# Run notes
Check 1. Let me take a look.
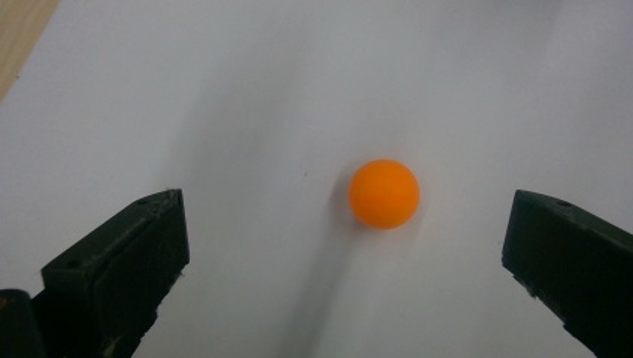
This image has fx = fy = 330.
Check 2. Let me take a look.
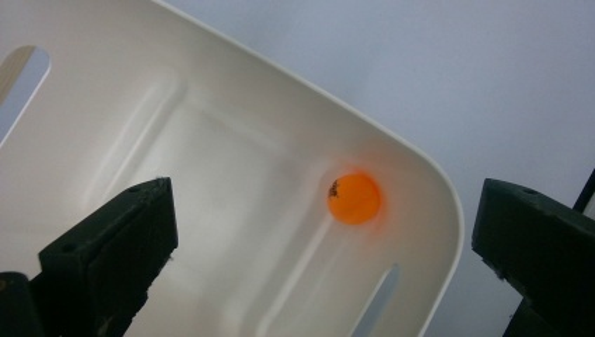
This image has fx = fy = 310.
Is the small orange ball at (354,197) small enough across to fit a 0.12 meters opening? Yes
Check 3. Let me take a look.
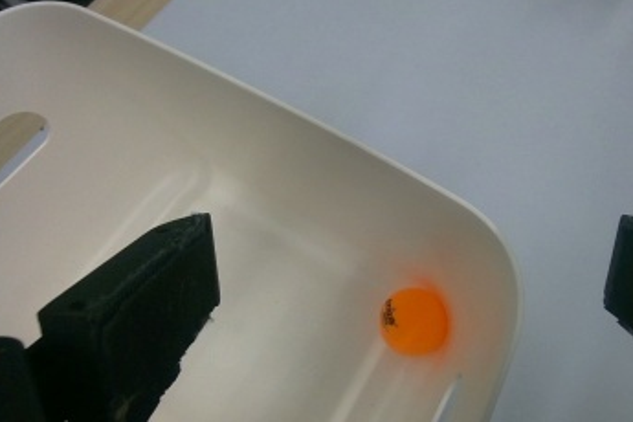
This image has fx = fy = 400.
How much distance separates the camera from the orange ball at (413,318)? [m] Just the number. 0.259
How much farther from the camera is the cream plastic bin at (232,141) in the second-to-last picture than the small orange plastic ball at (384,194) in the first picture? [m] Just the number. 0.104
